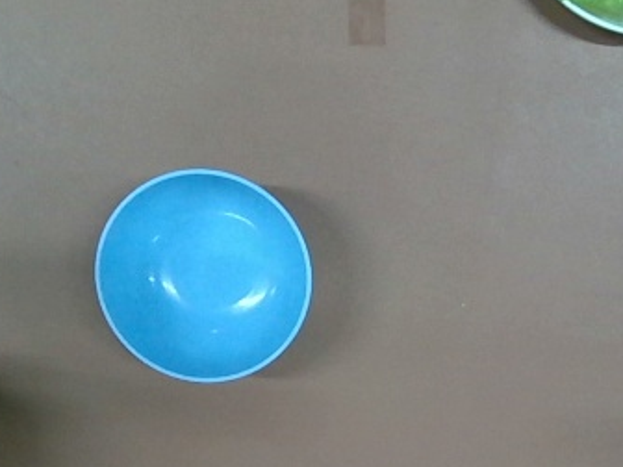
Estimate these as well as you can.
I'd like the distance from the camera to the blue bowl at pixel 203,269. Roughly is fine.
50 centimeters
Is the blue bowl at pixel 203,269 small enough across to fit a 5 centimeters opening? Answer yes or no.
No
